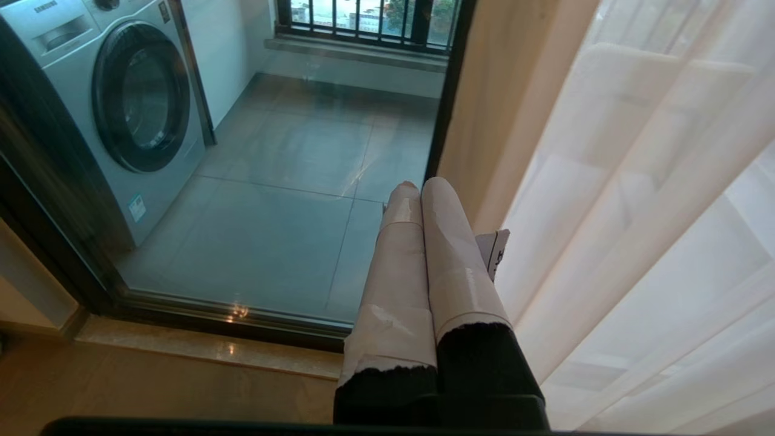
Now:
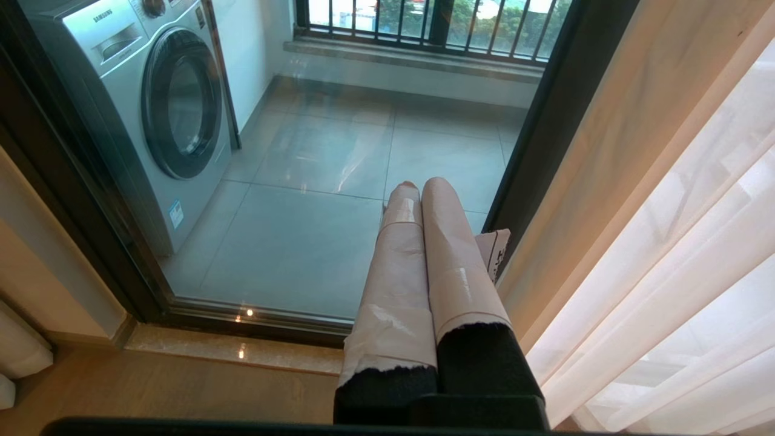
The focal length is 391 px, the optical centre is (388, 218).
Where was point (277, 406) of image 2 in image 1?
[223, 406]
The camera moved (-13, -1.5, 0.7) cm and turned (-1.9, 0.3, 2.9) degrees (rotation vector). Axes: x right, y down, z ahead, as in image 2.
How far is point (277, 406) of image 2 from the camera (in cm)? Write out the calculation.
Match in image 1: (223, 406)
Lens distortion: small
Corrected for the turn = (223, 406) rotated by (1.9, -0.3, -2.9) degrees = (232, 399)
Shift in x = 232 − 277 = -45 px
Pixels from centre = 232 − 388 = -156 px
Depth = (focal length × move right − pixels from centre × move ahead) ÷ shift = (391 × (-13) − (-156) × 0.7) ÷ (-45) = (-5083 − (-109.2)) ÷ (-45) = -4973.8 ÷ (-45) = 110.5 cm
